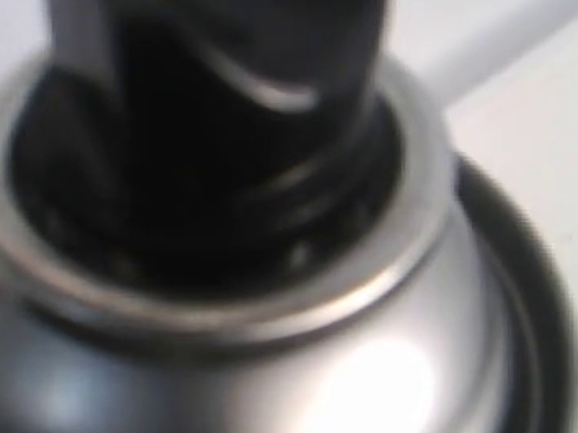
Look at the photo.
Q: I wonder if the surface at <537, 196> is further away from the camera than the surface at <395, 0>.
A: yep
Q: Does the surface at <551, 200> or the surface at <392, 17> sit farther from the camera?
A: surface at <551, 200>
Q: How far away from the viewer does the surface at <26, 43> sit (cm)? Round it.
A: 18
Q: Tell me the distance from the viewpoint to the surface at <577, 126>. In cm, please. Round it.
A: 31
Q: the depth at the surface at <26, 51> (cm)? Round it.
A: 18
